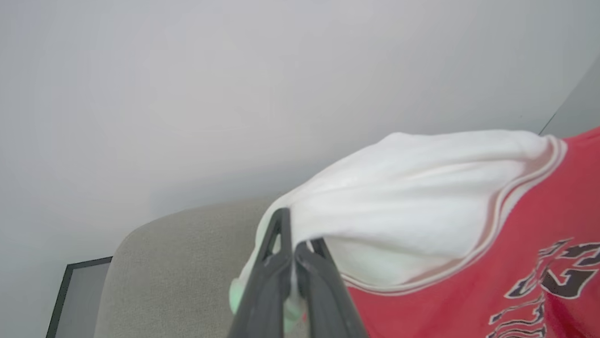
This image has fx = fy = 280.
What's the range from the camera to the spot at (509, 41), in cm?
About 45.3 centimeters.
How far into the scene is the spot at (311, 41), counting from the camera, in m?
About 0.408 meters.
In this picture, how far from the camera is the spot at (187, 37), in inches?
About 14.9 inches.
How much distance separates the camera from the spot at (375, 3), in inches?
About 15.1 inches.
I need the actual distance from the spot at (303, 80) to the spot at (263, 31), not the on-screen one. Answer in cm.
About 9.8 centimeters.
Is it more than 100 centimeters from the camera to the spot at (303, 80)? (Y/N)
N.
